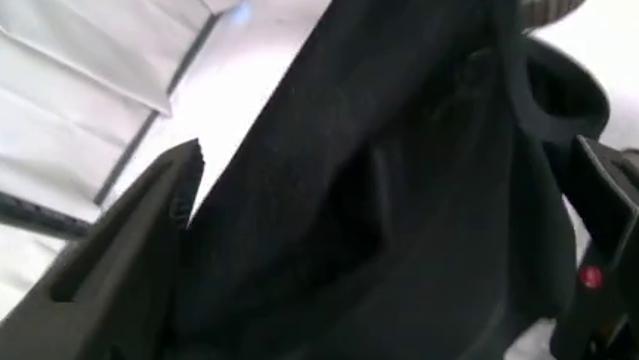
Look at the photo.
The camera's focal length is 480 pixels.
which is deeper the point at column 197, row 43 or the point at column 116, row 12
=> point at column 197, row 43
How far off is the point at column 227, row 46 from whoever took this picture? In meters, please. Digits only.
=> 1.55
Now find how far the point at column 12, row 85 is from the point at column 227, row 46. In meters, please. Digits only.
=> 0.60
